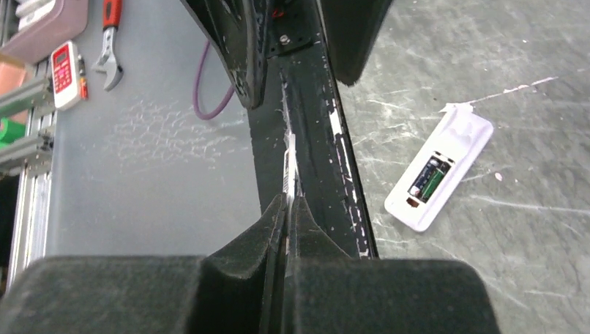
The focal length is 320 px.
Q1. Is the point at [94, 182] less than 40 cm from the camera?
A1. no

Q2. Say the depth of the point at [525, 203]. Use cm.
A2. 29.4 cm or so.

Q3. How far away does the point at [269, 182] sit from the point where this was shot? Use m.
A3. Roughly 0.392 m from the viewpoint.

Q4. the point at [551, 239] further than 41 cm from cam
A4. no

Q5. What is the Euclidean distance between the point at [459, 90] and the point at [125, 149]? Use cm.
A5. It comes to 47.5 cm.

